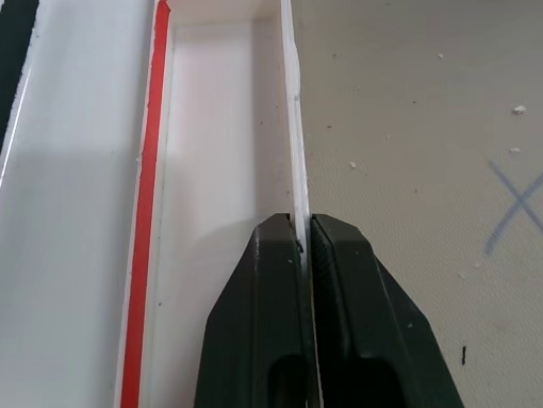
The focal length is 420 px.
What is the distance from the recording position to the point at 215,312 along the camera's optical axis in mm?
67

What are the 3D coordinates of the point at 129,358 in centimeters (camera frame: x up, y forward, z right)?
(-3.4, 9.2, -3.1)

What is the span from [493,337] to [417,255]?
25 millimetres

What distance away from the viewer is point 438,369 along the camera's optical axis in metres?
0.06

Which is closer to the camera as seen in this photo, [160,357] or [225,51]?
[160,357]

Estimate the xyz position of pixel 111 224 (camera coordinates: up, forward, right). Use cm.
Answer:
(-0.5, 11.0, -4.2)

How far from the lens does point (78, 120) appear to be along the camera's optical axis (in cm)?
12.2

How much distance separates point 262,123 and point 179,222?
0.121ft

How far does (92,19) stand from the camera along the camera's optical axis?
0.13 metres

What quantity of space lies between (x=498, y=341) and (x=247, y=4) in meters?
0.12

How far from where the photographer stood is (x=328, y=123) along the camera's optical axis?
116 millimetres

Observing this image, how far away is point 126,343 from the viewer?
3.67 inches

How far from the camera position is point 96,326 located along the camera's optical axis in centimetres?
10.0

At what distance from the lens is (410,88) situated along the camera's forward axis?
0.12 m

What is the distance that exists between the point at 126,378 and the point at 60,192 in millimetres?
54

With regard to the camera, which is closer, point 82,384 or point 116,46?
point 82,384

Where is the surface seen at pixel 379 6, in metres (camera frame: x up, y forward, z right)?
(0.064, 0.135, 0.035)

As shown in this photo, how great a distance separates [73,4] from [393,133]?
0.359 ft

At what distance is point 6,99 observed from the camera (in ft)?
0.38
